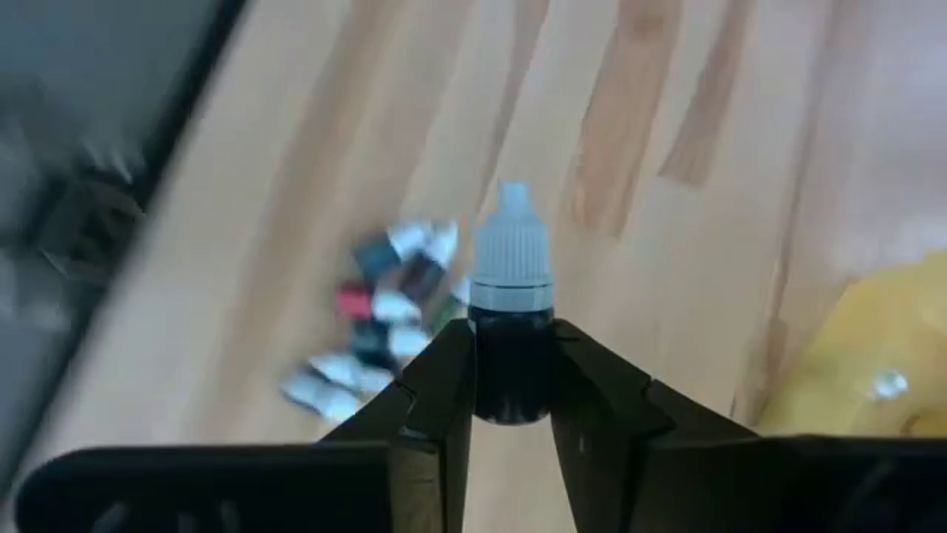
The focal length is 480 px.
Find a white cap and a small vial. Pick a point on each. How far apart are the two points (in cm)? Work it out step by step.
White cap: at (511, 289), depth ≈ 9.3 cm
Small vial: at (379, 256), depth ≈ 27.0 cm
Gap in the image plane ≈ 5.9 cm
Depth gap = 27.0 − 9.3 = 17.7 cm
Distance = √(gap in the image plane² + depth gap²) = √(5.9² + 17.7²) = 18.7 cm
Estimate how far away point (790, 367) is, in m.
0.282
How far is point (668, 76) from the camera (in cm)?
31.3
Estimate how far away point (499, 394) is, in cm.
9.6
